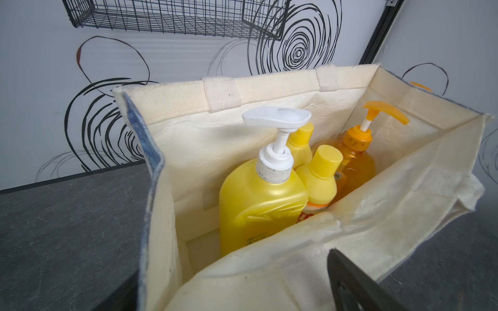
Work out how far the amber pump bottle seen at (355, 161) is from the camera's viewpoint.
(1) 27 centimetres
(2) 45 centimetres
(3) 74 centimetres
(1) 27 centimetres
What distance along the pointing axis separates the jaws from the yellow pump bottle seen at (255, 210)?
(1) 1 centimetre
(2) 7 centimetres
(3) 2 centimetres
(4) 4 centimetres
(2) 7 centimetres
How far do I shift left or right to line up with the amber pump bottle seen at (355, 161)?
(1) 17 centimetres right
(2) 17 centimetres left
(1) 17 centimetres right
